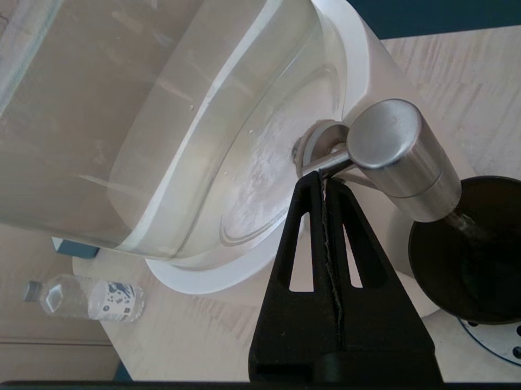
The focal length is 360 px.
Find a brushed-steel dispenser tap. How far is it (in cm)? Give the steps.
Location: (401, 157)
Endpoints: (378, 189), (413, 105)
Span in pixels = √((413 - 378)² + (189 - 105)²) = 91 px
True span ≈ 2.7 cm
Depth = focal length × true span / span in pixels = 360 × 2.7 / 91 = 10.7 cm
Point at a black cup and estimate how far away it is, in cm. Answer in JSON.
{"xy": [493, 249], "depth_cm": 18.1}
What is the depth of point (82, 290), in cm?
59.8
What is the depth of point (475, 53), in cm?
39.0
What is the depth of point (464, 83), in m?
0.386
